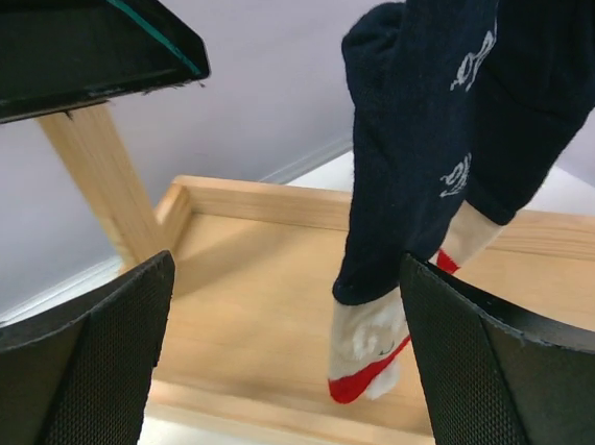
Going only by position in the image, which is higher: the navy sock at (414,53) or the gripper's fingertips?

In the image, the navy sock at (414,53) appears higher than the gripper's fingertips.

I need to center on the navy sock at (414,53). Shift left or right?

Right, no doubt.

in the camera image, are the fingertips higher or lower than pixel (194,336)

The fingertips are higher in the camera image.

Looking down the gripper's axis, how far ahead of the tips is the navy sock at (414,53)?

Roughly 1.3 centimeters ahead of the tips.

